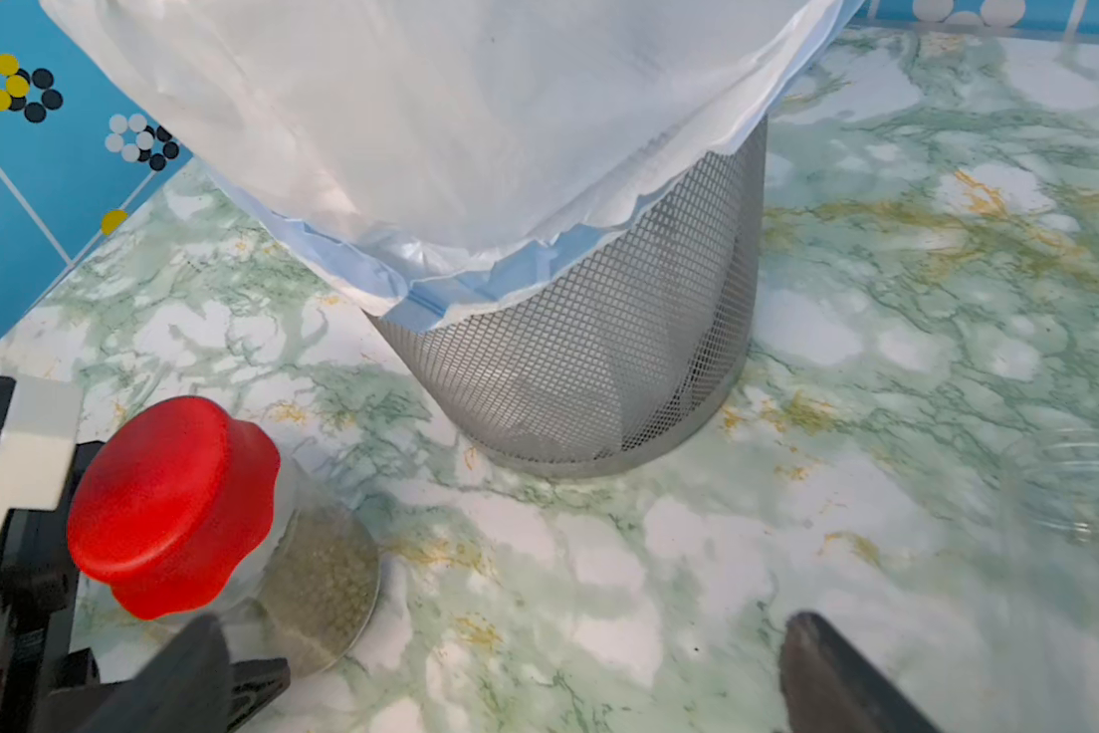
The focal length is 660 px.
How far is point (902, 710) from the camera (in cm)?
7.4
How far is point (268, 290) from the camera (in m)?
0.492
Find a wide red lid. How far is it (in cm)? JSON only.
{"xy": [171, 506], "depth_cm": 23.0}
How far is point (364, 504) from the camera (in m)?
0.359
